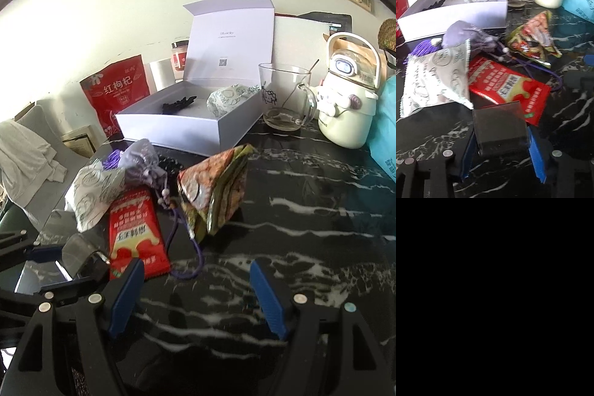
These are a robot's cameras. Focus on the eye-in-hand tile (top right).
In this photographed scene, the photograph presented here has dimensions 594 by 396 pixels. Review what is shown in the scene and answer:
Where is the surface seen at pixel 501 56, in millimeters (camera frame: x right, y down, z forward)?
(9, -62, 189)

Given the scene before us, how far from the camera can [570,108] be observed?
6.19 inches

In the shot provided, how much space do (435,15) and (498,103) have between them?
0.201 m

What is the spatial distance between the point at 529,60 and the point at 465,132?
0.140 meters

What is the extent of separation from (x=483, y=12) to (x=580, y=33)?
0.244m

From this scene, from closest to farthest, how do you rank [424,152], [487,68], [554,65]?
[424,152]
[487,68]
[554,65]

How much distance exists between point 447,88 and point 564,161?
0.110 metres

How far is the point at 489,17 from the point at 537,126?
20.6 centimetres

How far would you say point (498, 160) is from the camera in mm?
128

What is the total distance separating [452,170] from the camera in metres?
0.066

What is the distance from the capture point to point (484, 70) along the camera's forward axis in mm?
172

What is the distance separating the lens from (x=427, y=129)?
0.143 m

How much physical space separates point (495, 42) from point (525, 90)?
0.077 metres

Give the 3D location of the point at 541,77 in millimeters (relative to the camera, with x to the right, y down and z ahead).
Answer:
(67, -30, 181)

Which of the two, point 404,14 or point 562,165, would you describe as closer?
point 562,165

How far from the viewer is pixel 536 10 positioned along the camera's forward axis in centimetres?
30.4

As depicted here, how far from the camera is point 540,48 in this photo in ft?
0.547

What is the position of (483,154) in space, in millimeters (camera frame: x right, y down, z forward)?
(-9, 39, 89)

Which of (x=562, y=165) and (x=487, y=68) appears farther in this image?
(x=487, y=68)

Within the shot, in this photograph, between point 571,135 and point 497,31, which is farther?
point 497,31

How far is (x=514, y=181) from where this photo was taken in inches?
4.60

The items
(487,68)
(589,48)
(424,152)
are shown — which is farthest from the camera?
(589,48)

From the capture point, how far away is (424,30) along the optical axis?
21.9 cm
